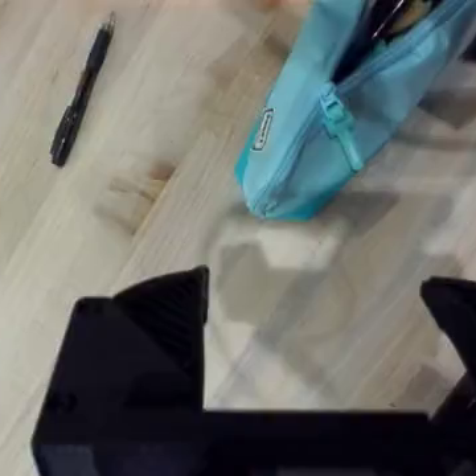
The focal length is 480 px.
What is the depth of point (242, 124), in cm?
41.3
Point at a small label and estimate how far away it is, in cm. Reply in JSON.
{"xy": [261, 139], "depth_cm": 37.0}
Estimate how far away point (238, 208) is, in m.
0.41
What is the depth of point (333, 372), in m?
0.40
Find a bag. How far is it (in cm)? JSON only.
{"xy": [328, 120], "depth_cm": 31.7}
